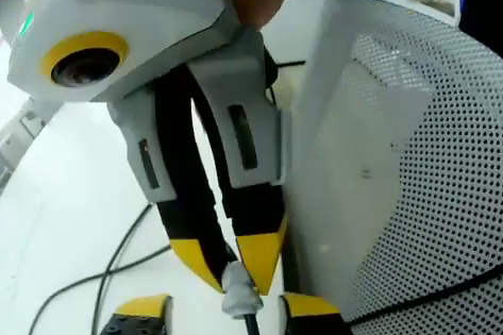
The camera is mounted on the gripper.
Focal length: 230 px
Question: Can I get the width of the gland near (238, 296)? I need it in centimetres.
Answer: The true width of the gland near (238, 296) is 1.7 centimetres.

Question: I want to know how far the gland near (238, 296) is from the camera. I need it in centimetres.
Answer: The gland near (238, 296) appears at a camera distance of 10.5 centimetres.

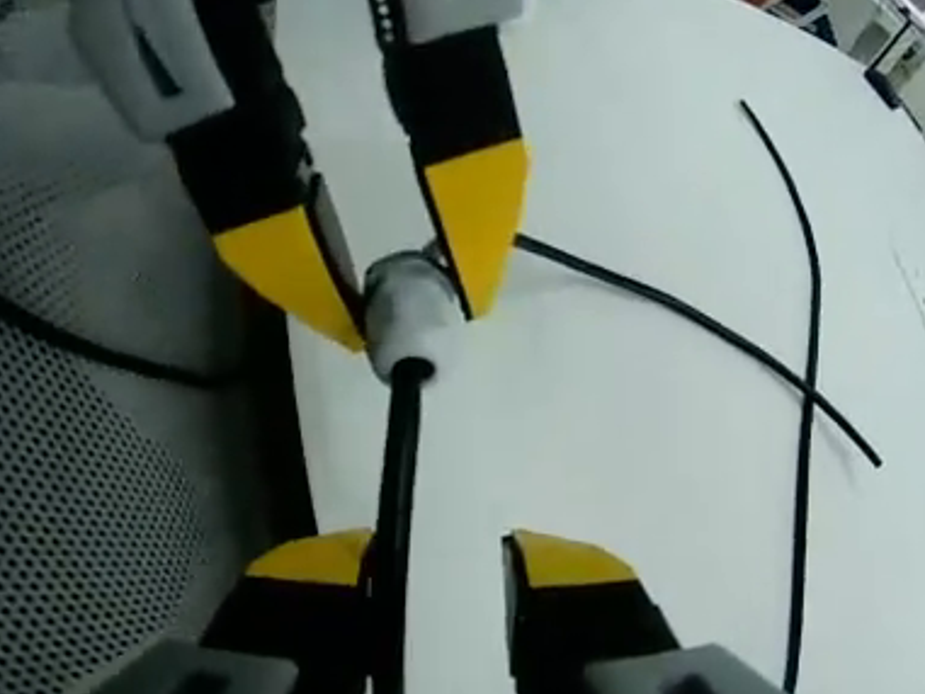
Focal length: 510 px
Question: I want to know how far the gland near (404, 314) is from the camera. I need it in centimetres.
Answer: The gland near (404, 314) appears at a camera distance of 10.7 centimetres.

